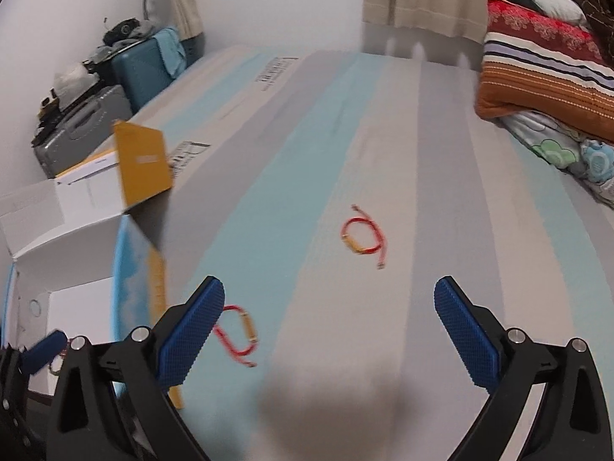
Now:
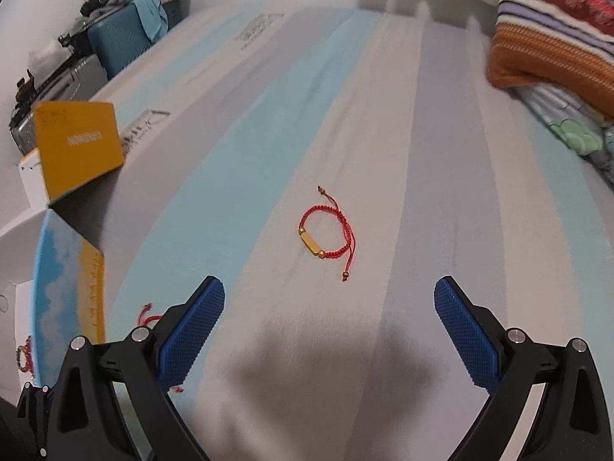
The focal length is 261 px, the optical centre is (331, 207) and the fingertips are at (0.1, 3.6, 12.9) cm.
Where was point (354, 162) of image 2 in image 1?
[377, 185]
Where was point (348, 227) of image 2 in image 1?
[379, 232]
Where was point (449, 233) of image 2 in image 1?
[453, 234]
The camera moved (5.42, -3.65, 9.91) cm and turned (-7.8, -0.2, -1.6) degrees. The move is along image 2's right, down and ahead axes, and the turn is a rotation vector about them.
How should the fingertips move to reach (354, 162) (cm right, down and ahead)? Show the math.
Same point in image 1: (377, 185)
Lens distortion: small
With the camera's turn undone = (377, 185) rotated by (7.8, 0.2, 1.6) degrees = (380, 150)
Shift in x = 380 - 354 = 26 px
Pixels from centre = 380 - 331 = 49 px
Depth = (focal length * move right - pixels from centre * move ahead) / shift = (261 * 5.42 - 49 * 9.91) / 26 = (1414.62 - 485.59) / 26 = 929.03 / 26 = 35.7 cm
Right of the camera = (x - centre x) * depth / focal length = (354 - 331) * 35.7 / 261 = 3.1 cm
Down from the camera = (y - centre y) * depth / focal length = (162 - 207) * 35.7 / 261 = -6.2 cm
Offset = (right, down, depth) - fingertips = (3.1, -6.2, 35.7) - (0.1, 3.6, 12.9) = (3.0, -9.8, 22.8) cm
Would closing now pinch that exact spot? no
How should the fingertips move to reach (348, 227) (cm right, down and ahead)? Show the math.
Same point in image 1: (379, 232)
Lens distortion: small
With the camera's turn undone = (379, 232) rotated by (7.8, 0.2, 1.6) degrees = (380, 198)
Shift in x = 380 - 348 = 32 px
Pixels from centre = 380 - 331 = 49 px
Depth = (focal length * move right - pixels from centre * move ahead) / shift = (261 * 5.42 - 49 * 9.91) / 32 = (1414.62 - 485.59) / 32 = 929.03 / 32 = 29.0 cm
Right of the camera = (x - centre x) * depth / focal length = (348 - 331) * 29.0 / 261 = 1.9 cm
Down from the camera = (y - centre y) * depth / focal length = (227 - 207) * 29.0 / 261 = 2.2 cm
Offset = (right, down, depth) - fingertips = (1.9, 2.2, 29.0) - (0.1, 3.6, 12.9) = (1.8, -1.4, 16.1) cm
Would closing now pinch that exact spot? no
